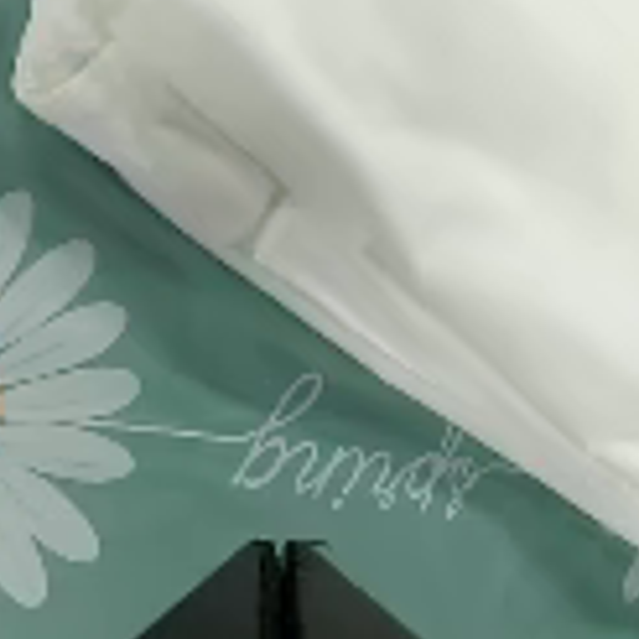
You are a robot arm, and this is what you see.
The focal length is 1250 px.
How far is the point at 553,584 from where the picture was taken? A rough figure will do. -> 44 cm
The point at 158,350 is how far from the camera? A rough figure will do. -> 35 cm
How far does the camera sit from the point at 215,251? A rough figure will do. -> 36 cm
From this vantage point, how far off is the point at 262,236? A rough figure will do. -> 35 cm
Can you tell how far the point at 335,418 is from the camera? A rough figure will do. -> 38 cm
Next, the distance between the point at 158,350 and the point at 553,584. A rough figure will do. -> 18 cm
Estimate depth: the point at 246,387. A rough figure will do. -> 36 cm
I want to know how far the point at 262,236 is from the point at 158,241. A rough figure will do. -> 3 cm
